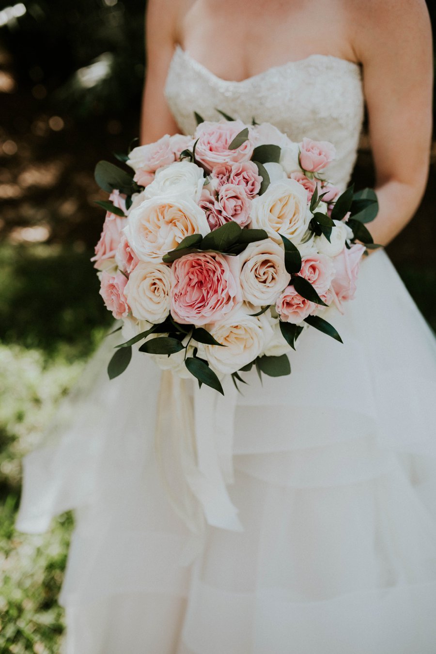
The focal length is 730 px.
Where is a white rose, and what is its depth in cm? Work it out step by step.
Position in the image: (163, 225)
Edge pixels: (127, 240), (202, 210)
Apparent size = sqrt((202 - 127)^2 + (240 - 210)^2) = 81 px
True size ≈ 9.8 cm
Depth = focal length * true size / apparent size = 730 * 9.8 / 81 = 88.3 cm
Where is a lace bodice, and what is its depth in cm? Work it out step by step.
Position in the image: (278, 101)
Edge pixels: (166, 83), (363, 114)
Apparent size = sqrt((363 - 166)^2 + (114 - 83)^2) = 199 px
True size ≈ 30.9 cm
Depth = focal length * true size / apparent size = 730 * 30.9 / 199 = 113.4 cm
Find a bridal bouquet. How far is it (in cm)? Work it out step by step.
Position in the image: (227, 248)
Edge pixels: (108, 306), (368, 189)
Apparent size = sqrt((368 - 108)^2 + (306 - 189)^2) = 285 px
True size ≈ 35.7 cm
Depth = focal length * true size / apparent size = 730 * 35.7 / 285 = 91.4 cm
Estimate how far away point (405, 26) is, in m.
1.057
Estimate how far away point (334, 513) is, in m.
1.097
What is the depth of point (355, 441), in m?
1.085
